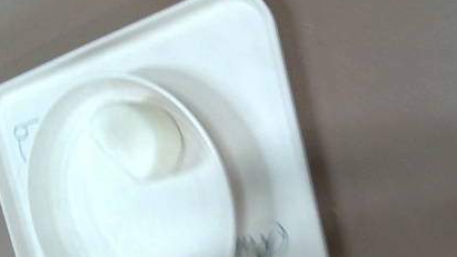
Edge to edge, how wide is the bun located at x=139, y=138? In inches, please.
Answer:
2.5 in.
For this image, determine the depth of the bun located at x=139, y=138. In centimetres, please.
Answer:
30.5 cm.
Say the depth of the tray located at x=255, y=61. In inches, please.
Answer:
11.3 in.
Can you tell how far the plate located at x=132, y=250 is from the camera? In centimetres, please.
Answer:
36.1 cm.
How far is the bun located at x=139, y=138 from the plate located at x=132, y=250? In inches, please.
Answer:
4.2 in.
